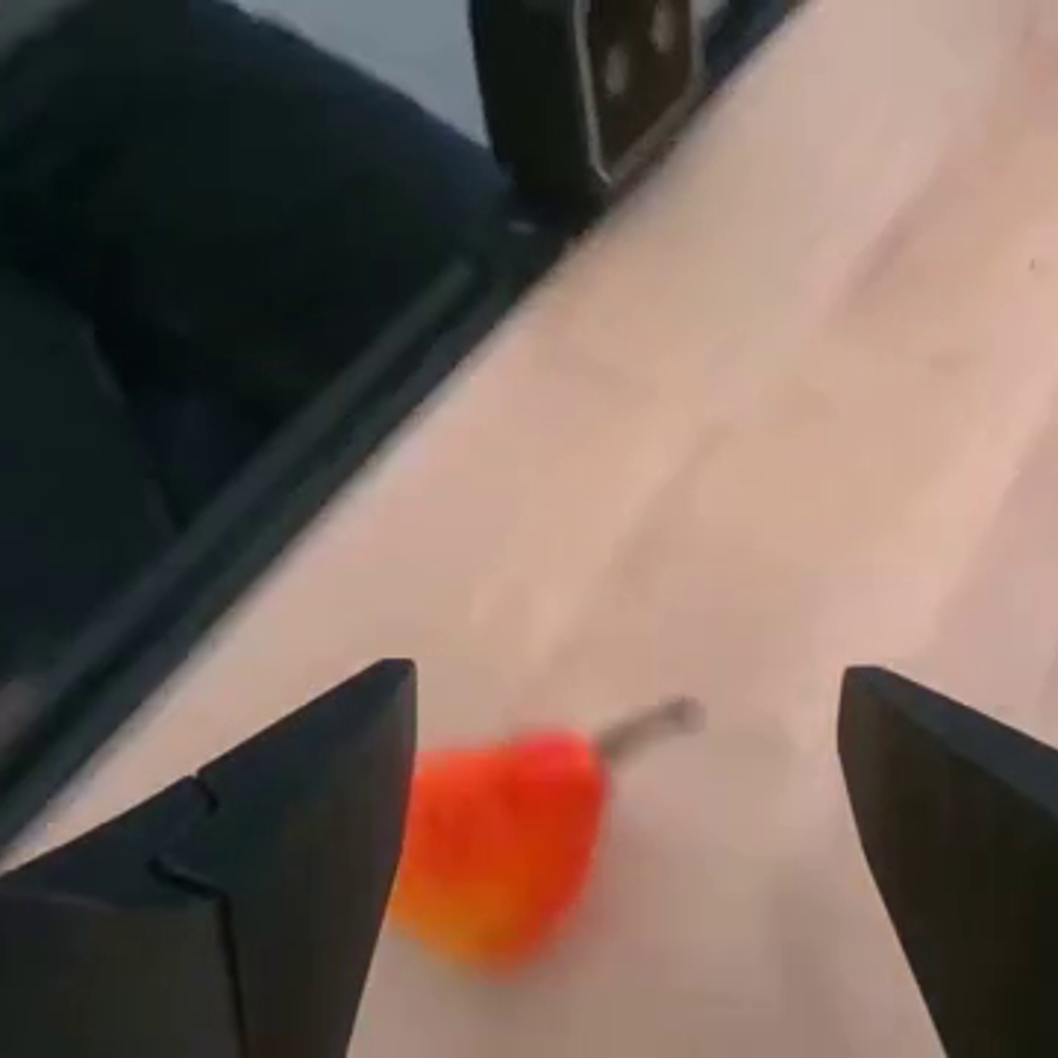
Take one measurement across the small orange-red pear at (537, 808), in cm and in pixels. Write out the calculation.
True size ≈ 2.6 cm
Endpoints: (450, 750), (595, 846)
Size in the image = sqrt((595 - 450)^2 + (846 - 750)^2) = 174 px
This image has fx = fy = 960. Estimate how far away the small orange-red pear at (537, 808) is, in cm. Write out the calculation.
Distance = focal length * true size / size in the image = 960 * 2.6 / 174 = 14.3 cm
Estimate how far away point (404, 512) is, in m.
0.18
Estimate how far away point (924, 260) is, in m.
0.20
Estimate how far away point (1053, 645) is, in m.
0.16
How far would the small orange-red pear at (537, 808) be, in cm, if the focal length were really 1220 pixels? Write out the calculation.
Distance = focal length * true size / size in the image = 1220 * 2.6 / 174 = 18.2 cm
